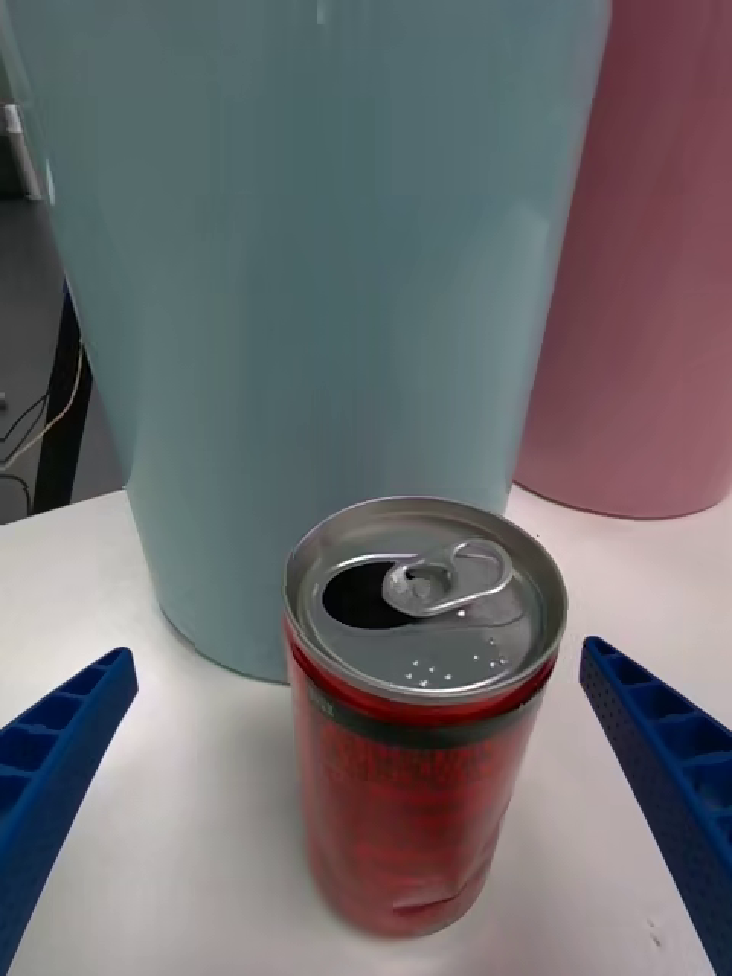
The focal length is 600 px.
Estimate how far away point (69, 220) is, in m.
0.138
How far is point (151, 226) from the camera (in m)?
0.125
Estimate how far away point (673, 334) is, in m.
0.240
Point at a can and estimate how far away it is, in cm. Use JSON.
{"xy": [420, 668], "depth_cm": 9.7}
